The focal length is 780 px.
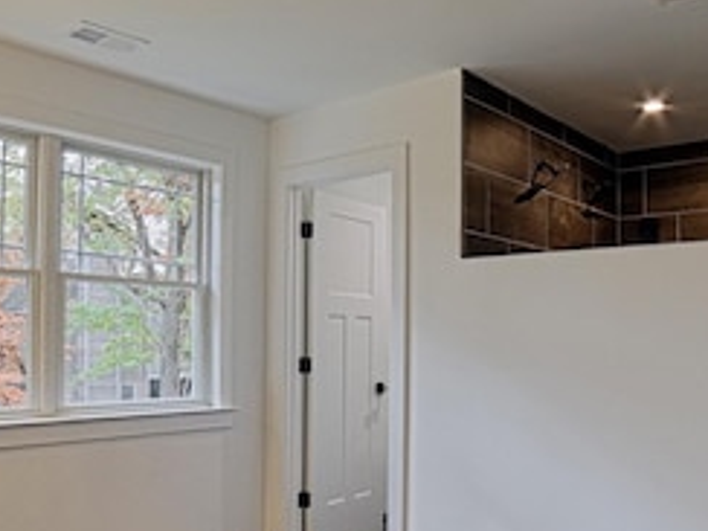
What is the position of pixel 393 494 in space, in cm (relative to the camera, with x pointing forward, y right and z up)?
(366, 19, -111)

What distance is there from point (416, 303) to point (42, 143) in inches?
71.9

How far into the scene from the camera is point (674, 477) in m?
2.85

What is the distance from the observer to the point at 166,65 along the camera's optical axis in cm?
366

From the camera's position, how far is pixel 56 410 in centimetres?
351

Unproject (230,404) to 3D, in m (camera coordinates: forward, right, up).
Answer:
(4.14, -0.65, -0.76)

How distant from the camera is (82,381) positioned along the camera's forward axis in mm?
3658

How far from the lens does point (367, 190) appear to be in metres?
4.89

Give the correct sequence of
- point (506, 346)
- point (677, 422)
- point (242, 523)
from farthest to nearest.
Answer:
1. point (242, 523)
2. point (506, 346)
3. point (677, 422)

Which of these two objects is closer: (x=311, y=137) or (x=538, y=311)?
(x=538, y=311)

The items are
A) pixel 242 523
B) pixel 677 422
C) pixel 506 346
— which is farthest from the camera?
pixel 242 523

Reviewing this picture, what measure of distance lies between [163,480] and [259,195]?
5.25 feet

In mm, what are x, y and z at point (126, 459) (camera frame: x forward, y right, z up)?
(3669, -1081, -939)

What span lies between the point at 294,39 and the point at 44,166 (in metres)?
1.25

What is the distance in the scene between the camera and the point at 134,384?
12.7 ft

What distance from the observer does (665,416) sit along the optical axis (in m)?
2.91

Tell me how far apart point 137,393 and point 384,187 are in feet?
6.63

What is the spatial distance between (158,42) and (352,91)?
1005 mm

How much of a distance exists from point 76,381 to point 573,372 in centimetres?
224

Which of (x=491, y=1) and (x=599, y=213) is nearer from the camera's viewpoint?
(x=491, y=1)

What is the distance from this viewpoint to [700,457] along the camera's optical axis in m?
2.80

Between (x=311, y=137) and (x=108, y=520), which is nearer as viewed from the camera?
(x=108, y=520)

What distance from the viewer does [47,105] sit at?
354cm
